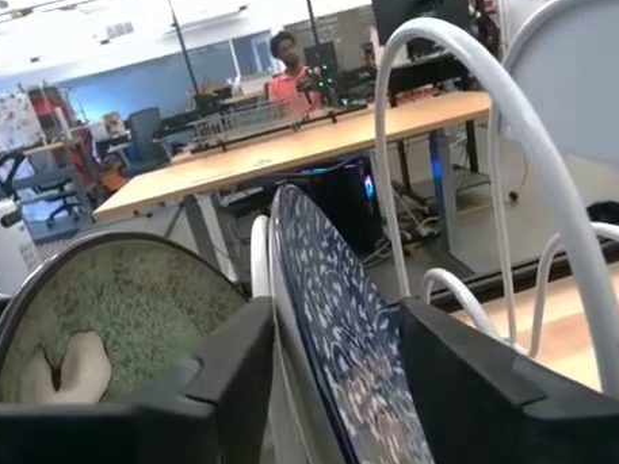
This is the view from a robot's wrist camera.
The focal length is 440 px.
Input: distance from camera to the spot at pixel (325, 52)?
Output: The spot at pixel (325, 52) has a depth from the camera of 11.1 feet.
Input: distance from camera to the spot at pixel (478, 211)?
Output: The spot at pixel (478, 211) has a depth from the camera of 9.3 feet.
Input: distance from camera to the spot at pixel (351, 238)?
Output: The spot at pixel (351, 238) has a depth from the camera of 8.6 feet.
Input: distance from camera to the spot at pixel (554, 351)?
Output: The spot at pixel (554, 351) has a depth from the camera of 1.1 feet.
Input: distance from camera to the spot at pixel (10, 273)?
Output: The spot at pixel (10, 273) has a depth from the camera of 4.8 feet.
